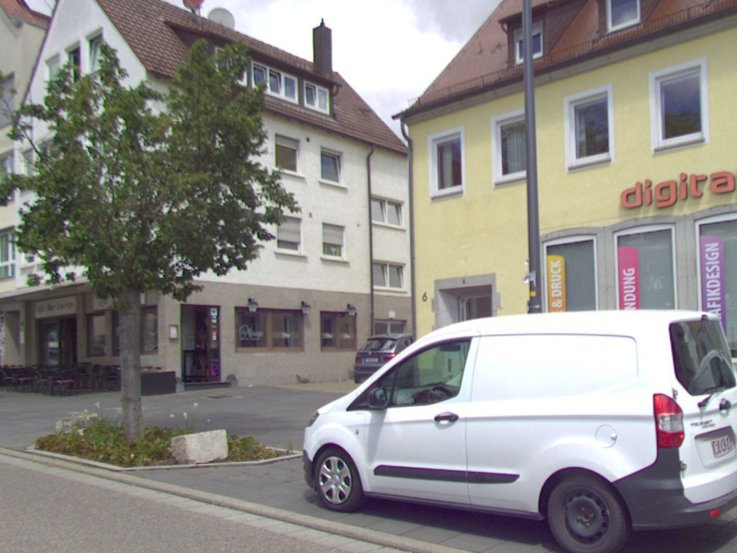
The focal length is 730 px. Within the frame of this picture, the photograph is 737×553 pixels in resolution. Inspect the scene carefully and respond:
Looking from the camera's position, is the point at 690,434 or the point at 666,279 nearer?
the point at 690,434

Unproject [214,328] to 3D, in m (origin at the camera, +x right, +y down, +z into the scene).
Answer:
(-4.57, 1.55, 22.46)

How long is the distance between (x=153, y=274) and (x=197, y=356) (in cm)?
1306

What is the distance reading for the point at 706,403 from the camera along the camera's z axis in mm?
4504

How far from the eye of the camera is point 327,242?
85.7 ft

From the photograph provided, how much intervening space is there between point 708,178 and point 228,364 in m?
14.7

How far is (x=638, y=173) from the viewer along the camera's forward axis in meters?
14.9

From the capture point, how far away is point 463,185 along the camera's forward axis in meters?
18.2

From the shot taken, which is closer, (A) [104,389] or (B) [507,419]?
(B) [507,419]

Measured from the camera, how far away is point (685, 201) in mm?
14095

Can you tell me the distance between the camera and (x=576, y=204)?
15.9 m

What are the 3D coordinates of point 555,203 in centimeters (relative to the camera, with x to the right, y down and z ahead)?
(426, -162, 1628)

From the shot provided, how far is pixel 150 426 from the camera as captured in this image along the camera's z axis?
1146 centimetres

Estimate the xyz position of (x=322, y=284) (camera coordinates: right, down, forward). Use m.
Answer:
(-1.54, 0.30, 25.61)

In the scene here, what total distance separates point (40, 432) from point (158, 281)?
451 centimetres

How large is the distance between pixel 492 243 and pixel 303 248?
9.28m

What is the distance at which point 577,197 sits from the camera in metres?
15.9

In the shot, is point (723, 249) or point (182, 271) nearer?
point (182, 271)

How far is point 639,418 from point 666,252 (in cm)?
1093

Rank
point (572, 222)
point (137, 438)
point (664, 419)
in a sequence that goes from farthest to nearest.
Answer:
point (572, 222) > point (137, 438) > point (664, 419)

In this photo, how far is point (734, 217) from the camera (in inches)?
528

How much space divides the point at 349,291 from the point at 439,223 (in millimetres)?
8427

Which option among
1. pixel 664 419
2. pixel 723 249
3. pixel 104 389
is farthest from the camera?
pixel 104 389
